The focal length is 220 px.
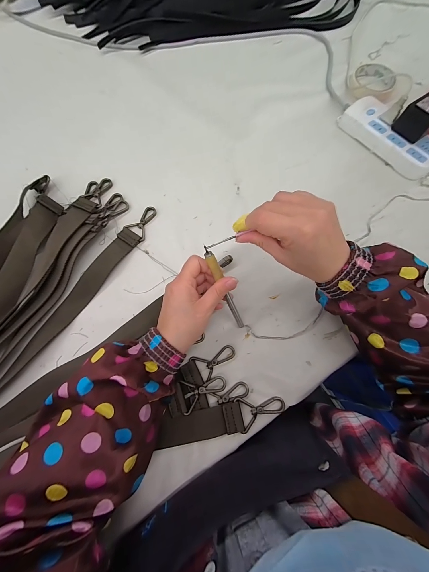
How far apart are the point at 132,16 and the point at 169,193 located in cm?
47.4

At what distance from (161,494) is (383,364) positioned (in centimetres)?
29.9

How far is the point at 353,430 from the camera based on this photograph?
9.94 inches

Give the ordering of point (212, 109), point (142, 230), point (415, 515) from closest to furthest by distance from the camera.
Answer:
point (415, 515), point (142, 230), point (212, 109)

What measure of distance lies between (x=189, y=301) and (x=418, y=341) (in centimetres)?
25.1

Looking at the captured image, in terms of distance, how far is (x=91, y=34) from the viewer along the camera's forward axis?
20.43 inches

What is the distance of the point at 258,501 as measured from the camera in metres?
0.226

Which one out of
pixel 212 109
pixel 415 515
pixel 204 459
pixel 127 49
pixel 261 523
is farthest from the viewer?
pixel 127 49

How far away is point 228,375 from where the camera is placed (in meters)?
0.306

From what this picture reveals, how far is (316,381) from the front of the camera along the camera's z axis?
0.299 metres

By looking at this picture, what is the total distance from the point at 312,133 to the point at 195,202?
27.0 cm

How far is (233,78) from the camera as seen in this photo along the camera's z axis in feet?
1.610

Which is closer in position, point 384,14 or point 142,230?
point 142,230

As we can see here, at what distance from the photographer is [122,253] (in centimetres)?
35.8

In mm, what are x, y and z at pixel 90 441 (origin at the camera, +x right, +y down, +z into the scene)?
(-121, 152, 218)

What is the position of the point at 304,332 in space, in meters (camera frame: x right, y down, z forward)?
(0.126, 0.065, 0.315)

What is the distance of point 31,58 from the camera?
50.5cm

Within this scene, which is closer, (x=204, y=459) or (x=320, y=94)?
(x=204, y=459)

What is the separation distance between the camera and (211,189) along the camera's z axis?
1.316ft

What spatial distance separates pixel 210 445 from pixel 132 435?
10.6 cm

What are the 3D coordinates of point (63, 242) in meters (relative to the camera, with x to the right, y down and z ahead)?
(-0.236, -0.068, 0.348)

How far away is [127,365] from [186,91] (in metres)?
0.560
